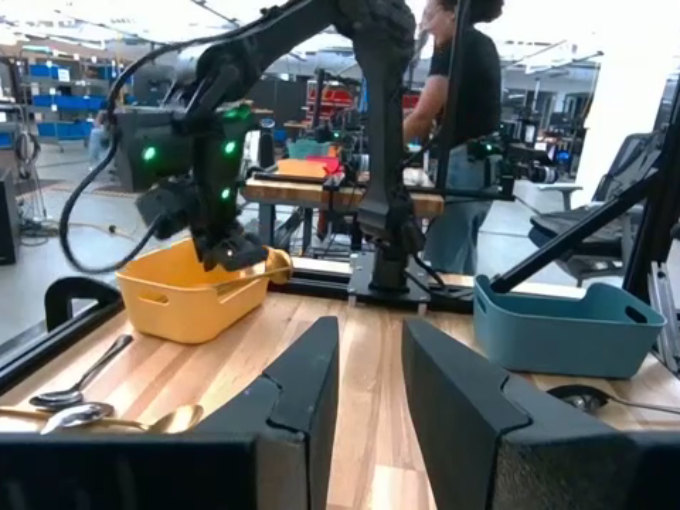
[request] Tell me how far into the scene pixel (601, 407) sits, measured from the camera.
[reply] 0.496 meters
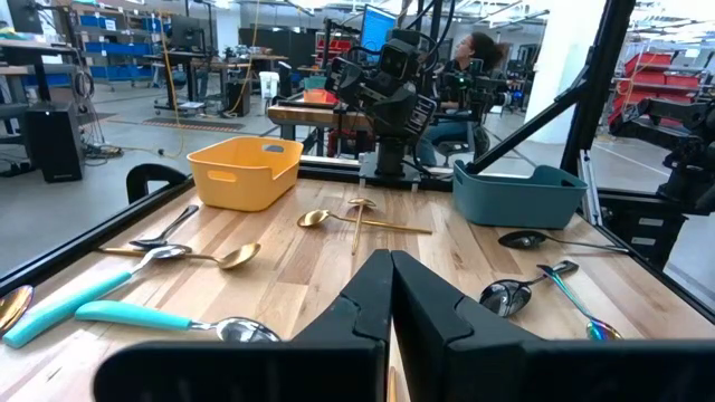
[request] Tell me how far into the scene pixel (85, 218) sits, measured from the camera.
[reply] 2.379 meters
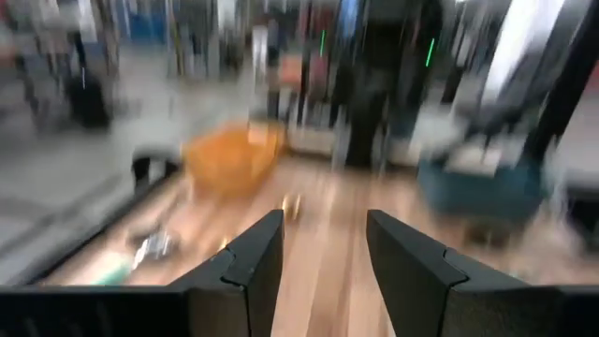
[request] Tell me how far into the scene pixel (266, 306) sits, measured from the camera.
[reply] 0.074 meters
